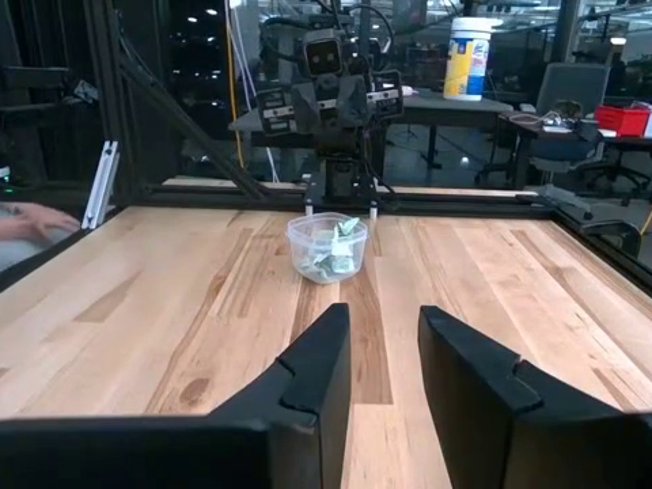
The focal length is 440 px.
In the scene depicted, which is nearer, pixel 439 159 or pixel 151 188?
pixel 151 188

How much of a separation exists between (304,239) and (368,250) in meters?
0.144

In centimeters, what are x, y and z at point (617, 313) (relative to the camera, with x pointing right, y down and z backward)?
(31.6, 7.4, -45.9)

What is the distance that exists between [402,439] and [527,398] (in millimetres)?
268

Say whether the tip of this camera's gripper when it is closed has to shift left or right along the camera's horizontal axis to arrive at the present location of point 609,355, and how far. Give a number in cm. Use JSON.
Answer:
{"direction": "right", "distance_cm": 24.5}

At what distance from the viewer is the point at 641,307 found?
471mm

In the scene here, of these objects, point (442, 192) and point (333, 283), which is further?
point (442, 192)

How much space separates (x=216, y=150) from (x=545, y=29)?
3634 mm

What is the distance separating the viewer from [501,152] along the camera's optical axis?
353.2cm

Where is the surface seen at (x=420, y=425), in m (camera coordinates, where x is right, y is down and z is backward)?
(0.068, 0.131, -0.314)

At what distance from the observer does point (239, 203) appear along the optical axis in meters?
0.752

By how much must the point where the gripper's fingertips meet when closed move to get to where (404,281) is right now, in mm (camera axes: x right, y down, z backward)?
(77, 26, -414)

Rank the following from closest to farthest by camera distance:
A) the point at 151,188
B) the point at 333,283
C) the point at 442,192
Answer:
the point at 333,283 → the point at 151,188 → the point at 442,192

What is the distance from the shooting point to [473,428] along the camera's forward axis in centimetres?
7.1

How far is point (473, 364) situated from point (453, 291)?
449mm

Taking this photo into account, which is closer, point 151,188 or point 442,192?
point 151,188

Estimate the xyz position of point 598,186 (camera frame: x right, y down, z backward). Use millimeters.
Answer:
(2313, -491, -3602)

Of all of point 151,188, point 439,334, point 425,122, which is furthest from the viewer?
point 425,122

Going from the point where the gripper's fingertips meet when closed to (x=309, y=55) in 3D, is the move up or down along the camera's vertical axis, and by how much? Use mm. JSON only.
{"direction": "up", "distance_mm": 251}

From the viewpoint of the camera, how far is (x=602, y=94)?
2755mm

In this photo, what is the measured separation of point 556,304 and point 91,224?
633mm

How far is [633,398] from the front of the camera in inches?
13.31

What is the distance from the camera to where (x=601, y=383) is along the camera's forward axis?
355 mm

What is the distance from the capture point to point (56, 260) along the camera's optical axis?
0.558 meters

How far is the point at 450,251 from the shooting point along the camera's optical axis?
607 millimetres

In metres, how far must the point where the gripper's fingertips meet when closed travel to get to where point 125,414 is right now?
0.285

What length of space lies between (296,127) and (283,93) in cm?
4.8
